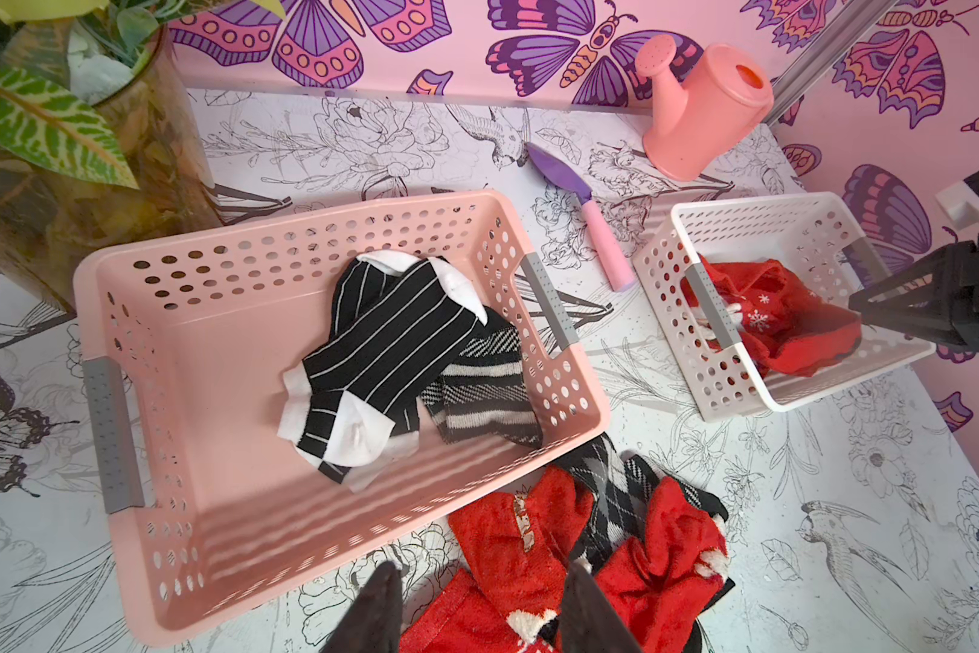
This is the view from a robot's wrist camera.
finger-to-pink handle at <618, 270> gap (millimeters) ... 402
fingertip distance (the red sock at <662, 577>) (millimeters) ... 273
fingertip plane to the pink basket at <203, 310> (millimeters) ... 233
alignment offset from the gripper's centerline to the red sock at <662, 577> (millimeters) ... 135 right, 191 down
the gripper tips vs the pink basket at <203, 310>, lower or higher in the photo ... lower
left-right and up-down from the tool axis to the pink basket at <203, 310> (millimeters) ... 216 left, 25 down
